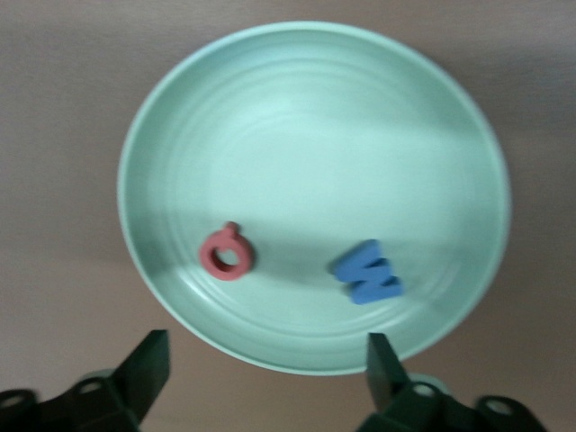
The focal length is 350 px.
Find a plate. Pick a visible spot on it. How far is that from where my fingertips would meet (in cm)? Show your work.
Where the fingertips would meet: at (268, 351), depth ≈ 16.4 cm
Plate: at (319, 135), depth ≈ 18.3 cm
Ahead = object depth − fingertip depth = 18.3 − 16.4 = 1.9 cm
Right of the fingertips ≈ 2.5 cm
Down from the fingertips ≈ -10.6 cm
Distance = √(ahead² + right² + down²) = √(1.9² + 2.5² + (-10.6)²) = 11.1 cm
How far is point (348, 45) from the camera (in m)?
0.149
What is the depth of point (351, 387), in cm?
26.3
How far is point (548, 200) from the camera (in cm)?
18.3
